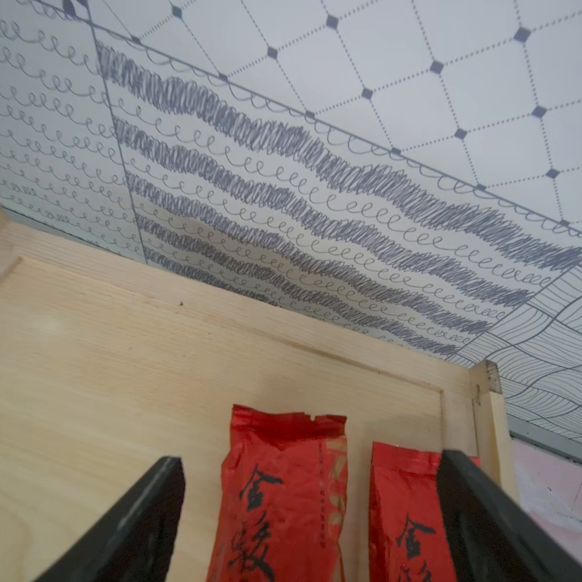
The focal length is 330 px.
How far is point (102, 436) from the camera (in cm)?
14.7
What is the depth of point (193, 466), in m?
0.149
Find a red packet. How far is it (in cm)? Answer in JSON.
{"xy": [407, 546], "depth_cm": 13.3}
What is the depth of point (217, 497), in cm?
14.5
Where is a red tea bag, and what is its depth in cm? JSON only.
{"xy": [284, 467], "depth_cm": 13.3}
